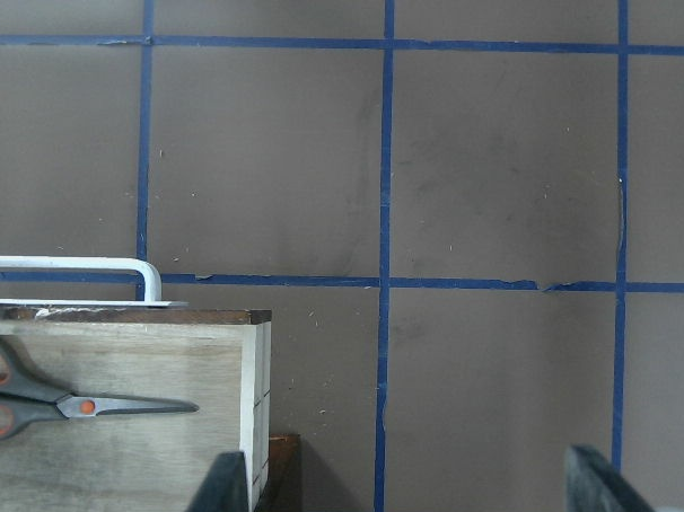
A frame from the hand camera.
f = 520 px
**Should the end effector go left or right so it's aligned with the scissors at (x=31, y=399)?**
left

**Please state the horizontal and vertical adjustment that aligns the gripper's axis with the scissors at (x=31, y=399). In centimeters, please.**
left: 26.4 / down: 6.2

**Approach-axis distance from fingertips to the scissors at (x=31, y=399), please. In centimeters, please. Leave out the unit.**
22.4

